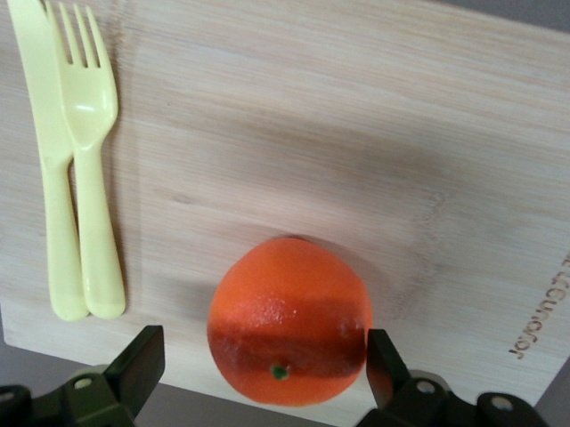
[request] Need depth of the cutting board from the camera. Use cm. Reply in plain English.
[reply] The cutting board sits about 15.5 cm away.
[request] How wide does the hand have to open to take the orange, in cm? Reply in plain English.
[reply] 6.8 cm or so.
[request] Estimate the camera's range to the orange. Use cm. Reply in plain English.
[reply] I'd say 13.7 cm.
